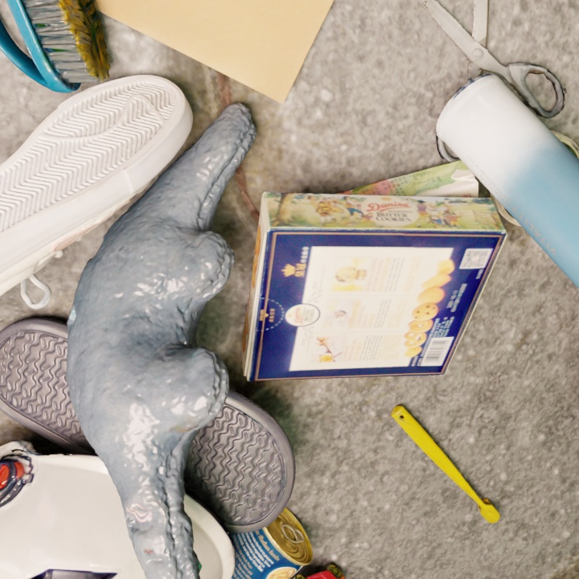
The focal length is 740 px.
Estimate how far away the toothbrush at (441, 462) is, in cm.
75.2
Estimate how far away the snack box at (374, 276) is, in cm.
59.4
